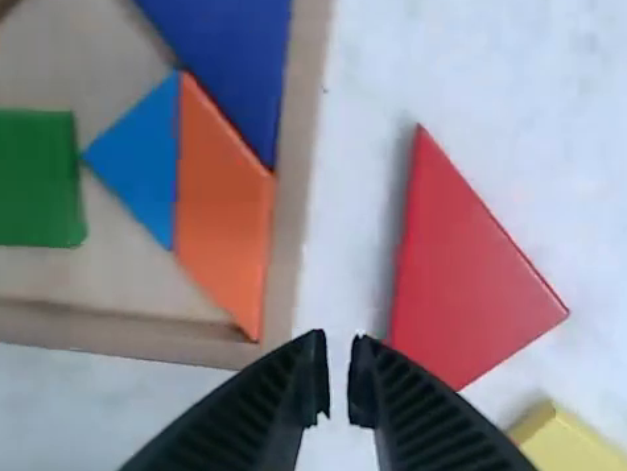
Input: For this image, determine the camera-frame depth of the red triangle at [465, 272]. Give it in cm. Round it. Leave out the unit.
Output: 16
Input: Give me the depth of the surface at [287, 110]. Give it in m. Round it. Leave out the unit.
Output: 0.15
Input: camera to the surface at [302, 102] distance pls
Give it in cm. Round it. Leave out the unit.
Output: 15
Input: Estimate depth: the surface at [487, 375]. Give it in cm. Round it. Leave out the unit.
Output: 18
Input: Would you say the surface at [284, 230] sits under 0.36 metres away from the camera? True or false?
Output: true
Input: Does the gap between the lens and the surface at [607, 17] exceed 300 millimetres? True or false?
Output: false
